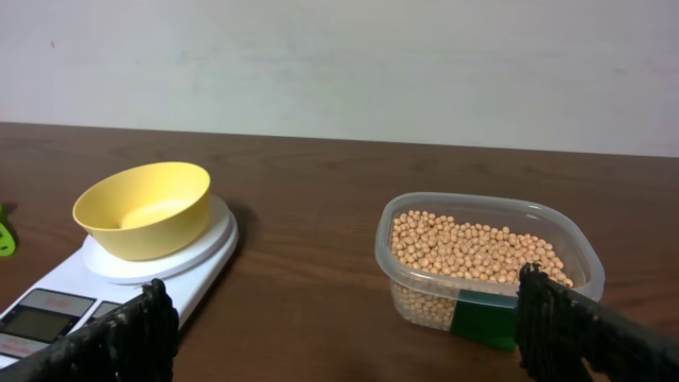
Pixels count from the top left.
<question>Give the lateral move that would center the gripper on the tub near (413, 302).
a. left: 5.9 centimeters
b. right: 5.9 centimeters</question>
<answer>b</answer>
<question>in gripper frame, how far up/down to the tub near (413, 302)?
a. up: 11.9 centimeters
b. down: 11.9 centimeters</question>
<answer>b</answer>
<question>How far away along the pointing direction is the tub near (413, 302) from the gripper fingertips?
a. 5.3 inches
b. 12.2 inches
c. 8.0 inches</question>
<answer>a</answer>
